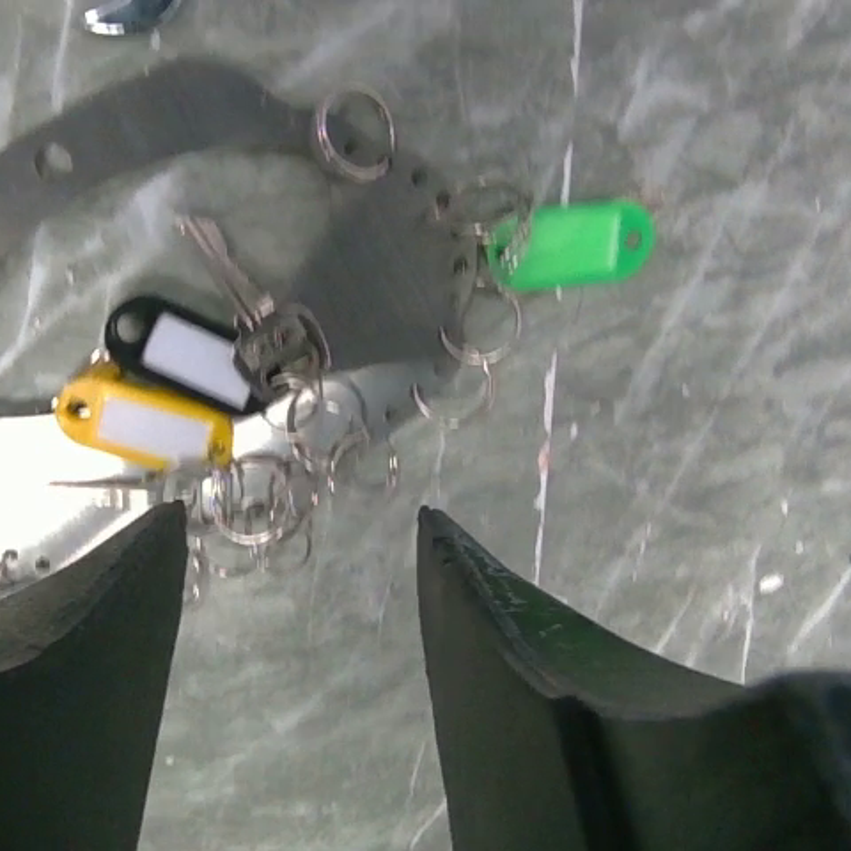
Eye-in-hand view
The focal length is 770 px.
Q1. Name the side of the green key at pixel 580,243 where the yellow-headed key at pixel 121,417 isn't, left or right. Return JSON.
A1. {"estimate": "right"}

Q2. In a selfie-style mirrored version of this photo, is the yellow-headed key at pixel 121,417 on the right side? Return JSON.
A2. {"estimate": "yes"}

Q3. If this photo were printed on thin paper and viewed from the back against a light, which side would the green key at pixel 580,243 be on, right or left? Return JSON.
A3. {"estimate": "left"}

